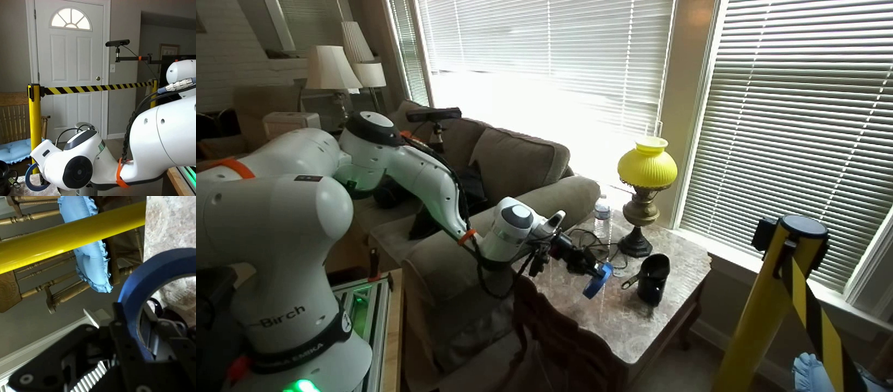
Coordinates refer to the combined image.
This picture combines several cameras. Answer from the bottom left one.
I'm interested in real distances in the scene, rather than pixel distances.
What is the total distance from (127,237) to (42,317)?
2.493ft

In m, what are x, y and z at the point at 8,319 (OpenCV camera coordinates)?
(-0.573, 0.161, 1.262)

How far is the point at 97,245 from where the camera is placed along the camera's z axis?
2.593 feet

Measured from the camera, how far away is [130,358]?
0.089 metres

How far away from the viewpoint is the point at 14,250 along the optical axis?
460 millimetres

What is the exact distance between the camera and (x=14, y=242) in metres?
0.463

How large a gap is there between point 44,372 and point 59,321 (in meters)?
1.174

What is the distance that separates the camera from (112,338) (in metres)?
0.107

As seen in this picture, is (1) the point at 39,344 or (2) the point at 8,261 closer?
(2) the point at 8,261

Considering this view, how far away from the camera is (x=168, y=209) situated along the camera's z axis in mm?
290

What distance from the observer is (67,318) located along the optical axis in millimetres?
1240

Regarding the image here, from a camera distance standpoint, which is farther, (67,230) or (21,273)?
(21,273)

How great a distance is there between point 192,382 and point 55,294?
103.8 cm

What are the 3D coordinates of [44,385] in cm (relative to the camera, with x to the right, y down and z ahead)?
(-2.2, 3.8, 8.3)

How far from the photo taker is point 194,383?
2.91 inches

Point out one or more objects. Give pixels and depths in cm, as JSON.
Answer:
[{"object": "table", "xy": [194, 231], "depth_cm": 26.9}]

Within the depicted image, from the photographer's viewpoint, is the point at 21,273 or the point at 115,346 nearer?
the point at 115,346

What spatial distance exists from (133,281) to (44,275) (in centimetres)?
121.6
